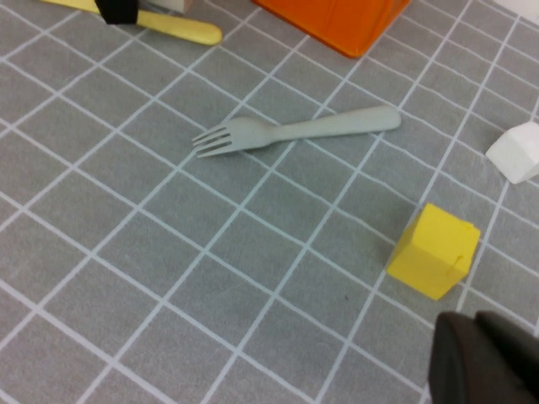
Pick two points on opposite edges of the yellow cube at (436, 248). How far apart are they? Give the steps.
True span ≈ 4.9 cm
Endpoints: (417, 289), (453, 216)
Apparent span = √((453 - 417)² + (289 - 216)²) = 81 px
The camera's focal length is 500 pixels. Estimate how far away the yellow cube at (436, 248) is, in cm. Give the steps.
Depth = focal length × true span / apparent span = 500 × 4.9 / 81 = 30.2 cm
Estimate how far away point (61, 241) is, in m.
0.282
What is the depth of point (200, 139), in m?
0.339
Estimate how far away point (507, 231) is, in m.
0.350
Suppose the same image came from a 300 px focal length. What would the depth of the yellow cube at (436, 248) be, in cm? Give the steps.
Depth = focal length × true span / apparent span = 300 × 4.9 / 81 = 18.1 cm
